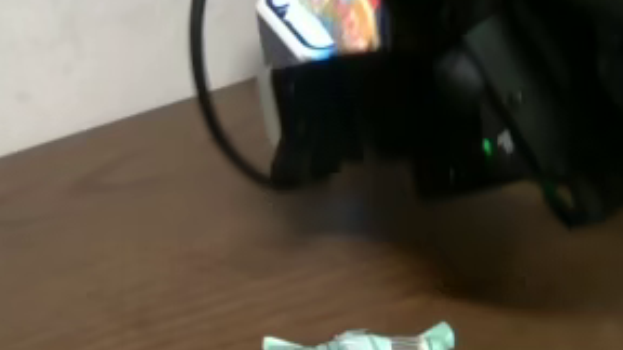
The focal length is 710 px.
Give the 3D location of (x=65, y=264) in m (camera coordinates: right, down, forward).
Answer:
(-0.151, 0.055, 0.414)

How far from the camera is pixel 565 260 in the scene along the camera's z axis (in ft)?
1.225

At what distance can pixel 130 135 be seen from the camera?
0.558 meters

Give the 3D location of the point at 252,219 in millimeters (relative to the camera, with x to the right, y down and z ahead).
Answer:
(-38, 28, 436)

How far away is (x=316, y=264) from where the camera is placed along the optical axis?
0.391 m

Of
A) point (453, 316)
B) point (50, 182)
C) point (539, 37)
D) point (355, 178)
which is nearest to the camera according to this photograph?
point (539, 37)

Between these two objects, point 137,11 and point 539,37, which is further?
point 137,11

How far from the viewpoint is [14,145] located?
0.558 m

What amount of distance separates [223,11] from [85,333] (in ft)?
1.070

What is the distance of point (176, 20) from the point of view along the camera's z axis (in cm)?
57.8

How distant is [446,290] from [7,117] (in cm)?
37.9

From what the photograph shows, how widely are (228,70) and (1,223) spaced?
0.242 m

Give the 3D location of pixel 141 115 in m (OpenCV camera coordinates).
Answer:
(-0.145, -0.051, 0.589)

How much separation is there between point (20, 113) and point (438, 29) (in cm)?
41.7

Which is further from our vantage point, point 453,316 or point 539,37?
point 453,316

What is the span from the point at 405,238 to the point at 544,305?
8.6 cm

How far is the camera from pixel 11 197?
49.1 centimetres

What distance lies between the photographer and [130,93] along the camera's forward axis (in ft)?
1.918

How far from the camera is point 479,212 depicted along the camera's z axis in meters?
0.417

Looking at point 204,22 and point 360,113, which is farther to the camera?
point 204,22

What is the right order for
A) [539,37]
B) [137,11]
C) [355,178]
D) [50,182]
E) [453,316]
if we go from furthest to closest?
[137,11] > [50,182] > [355,178] > [453,316] > [539,37]

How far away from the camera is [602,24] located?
0.216 m
